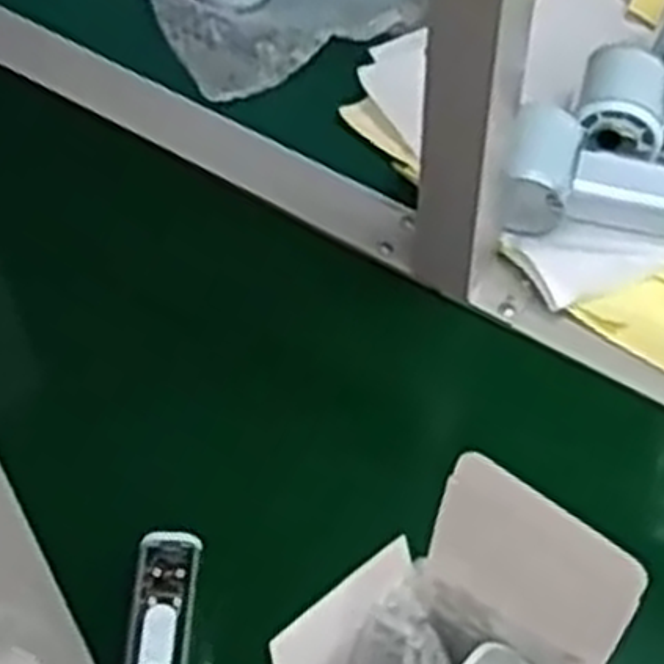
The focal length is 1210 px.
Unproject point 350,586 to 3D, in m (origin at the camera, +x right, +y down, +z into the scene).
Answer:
(0.006, 0.087, 0.408)

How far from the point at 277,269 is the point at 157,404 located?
137 mm

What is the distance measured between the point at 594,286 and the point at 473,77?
17.6 cm

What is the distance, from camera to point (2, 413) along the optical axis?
87.1 cm

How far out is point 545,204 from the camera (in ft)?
2.314

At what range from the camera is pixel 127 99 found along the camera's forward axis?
0.766 metres

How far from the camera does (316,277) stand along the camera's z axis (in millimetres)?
867

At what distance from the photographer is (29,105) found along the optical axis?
0.755 m

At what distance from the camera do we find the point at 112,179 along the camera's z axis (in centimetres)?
80.9

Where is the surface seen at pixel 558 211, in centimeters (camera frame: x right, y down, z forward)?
(13.2, -7.1, 70.4)

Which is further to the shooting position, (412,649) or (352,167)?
(352,167)

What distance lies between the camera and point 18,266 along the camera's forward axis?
0.820 meters

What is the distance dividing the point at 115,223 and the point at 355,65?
0.636ft

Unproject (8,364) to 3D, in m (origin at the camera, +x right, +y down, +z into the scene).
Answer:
(-0.227, 0.023, 0.857)

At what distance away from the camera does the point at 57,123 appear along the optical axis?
0.769 metres

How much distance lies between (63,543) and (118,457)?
0.266 feet

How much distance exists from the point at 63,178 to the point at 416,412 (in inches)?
11.83

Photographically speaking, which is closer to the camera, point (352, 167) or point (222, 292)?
point (352, 167)

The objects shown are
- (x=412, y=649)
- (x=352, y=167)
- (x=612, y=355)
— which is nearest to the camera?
(x=412, y=649)

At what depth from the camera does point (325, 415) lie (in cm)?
90.6

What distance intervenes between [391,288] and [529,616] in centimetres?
49.2

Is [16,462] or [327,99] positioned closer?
[327,99]

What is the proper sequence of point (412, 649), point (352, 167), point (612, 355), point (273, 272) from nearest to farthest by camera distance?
1. point (412, 649)
2. point (612, 355)
3. point (352, 167)
4. point (273, 272)
